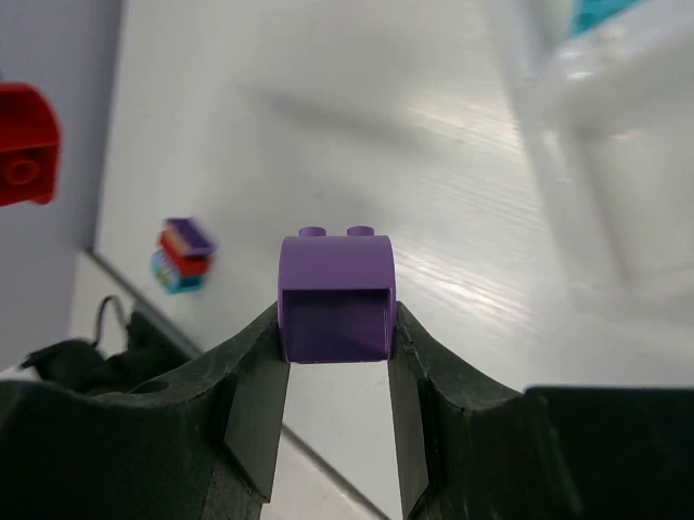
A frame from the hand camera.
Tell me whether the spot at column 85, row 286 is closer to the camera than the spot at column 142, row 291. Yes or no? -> No
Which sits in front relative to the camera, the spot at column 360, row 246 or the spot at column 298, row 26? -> The spot at column 360, row 246
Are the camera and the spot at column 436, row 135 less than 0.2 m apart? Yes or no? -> No
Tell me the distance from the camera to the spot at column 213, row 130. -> 0.485 m
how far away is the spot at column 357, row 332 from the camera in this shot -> 0.119 m
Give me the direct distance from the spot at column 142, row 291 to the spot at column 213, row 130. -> 0.272 m
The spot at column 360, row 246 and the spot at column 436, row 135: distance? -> 0.226 m
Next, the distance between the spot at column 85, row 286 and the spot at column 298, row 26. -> 0.573 m
